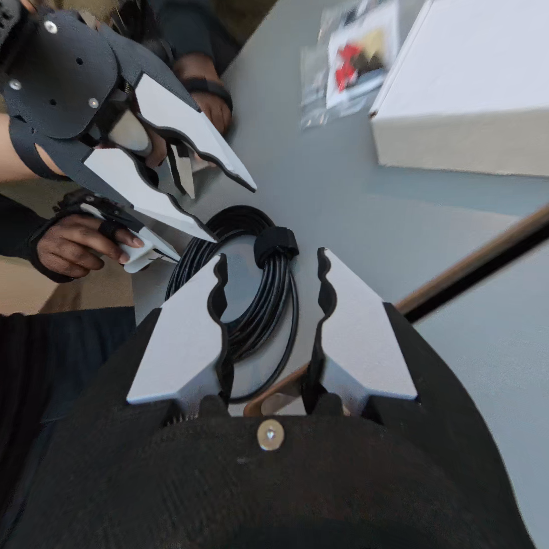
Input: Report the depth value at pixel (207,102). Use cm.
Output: 33.3 cm
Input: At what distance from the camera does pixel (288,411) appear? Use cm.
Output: 20.8 cm
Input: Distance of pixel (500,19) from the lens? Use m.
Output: 0.150 m
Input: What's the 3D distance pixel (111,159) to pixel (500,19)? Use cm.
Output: 27.5 cm
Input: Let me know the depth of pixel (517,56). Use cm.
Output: 13.9 cm
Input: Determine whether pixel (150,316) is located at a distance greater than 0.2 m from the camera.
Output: No
